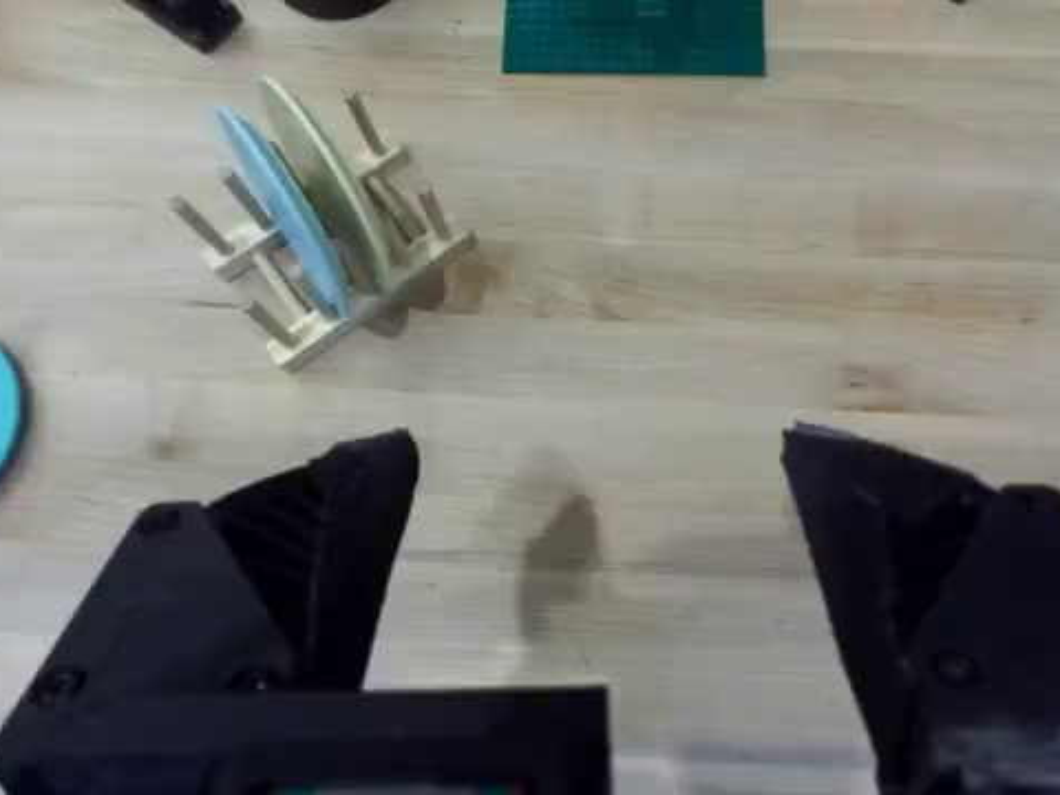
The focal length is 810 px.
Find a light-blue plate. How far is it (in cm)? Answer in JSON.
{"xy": [263, 166], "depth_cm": 34.8}
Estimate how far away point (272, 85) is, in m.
0.36
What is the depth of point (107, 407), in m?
0.44
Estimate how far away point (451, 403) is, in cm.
44.2
